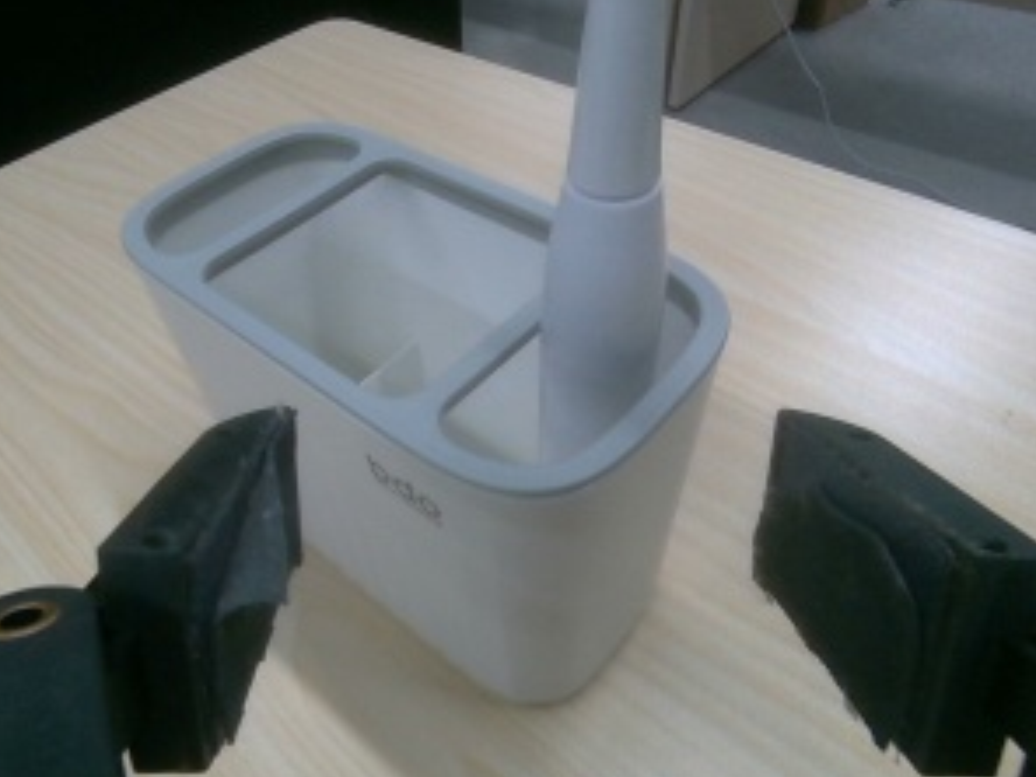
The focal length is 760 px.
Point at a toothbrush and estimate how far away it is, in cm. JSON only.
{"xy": [607, 239], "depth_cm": 12.9}
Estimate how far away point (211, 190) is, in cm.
21.6
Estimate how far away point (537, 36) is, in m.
2.133
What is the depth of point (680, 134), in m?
0.427
